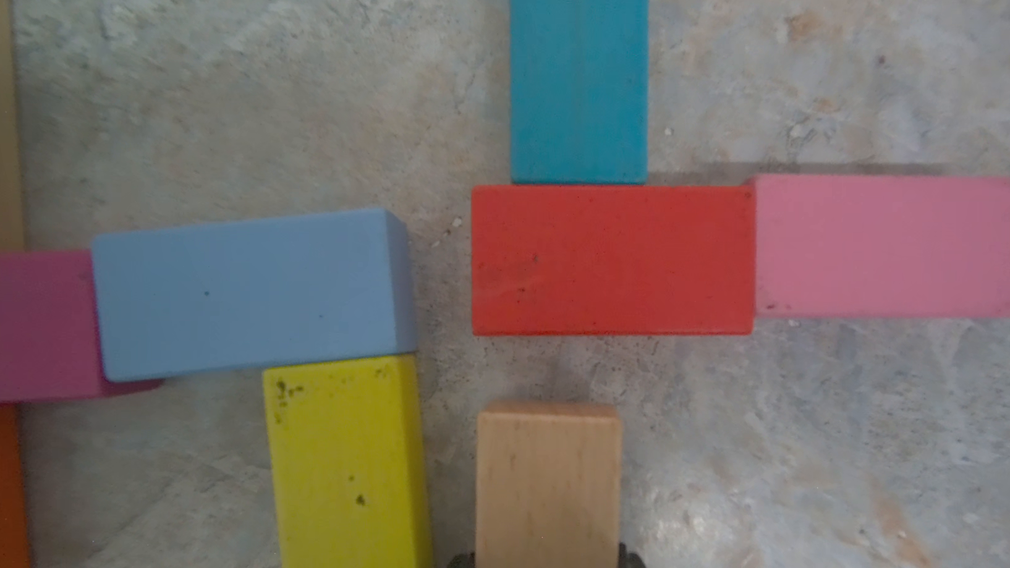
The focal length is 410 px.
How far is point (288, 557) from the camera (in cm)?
8.5
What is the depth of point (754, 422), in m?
0.098
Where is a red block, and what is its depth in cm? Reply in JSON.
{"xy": [588, 260], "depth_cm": 8.3}
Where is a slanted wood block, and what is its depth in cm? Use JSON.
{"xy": [547, 453], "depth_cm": 7.9}
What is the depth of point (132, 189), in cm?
9.5
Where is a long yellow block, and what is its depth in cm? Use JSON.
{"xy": [341, 410], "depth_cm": 8.4}
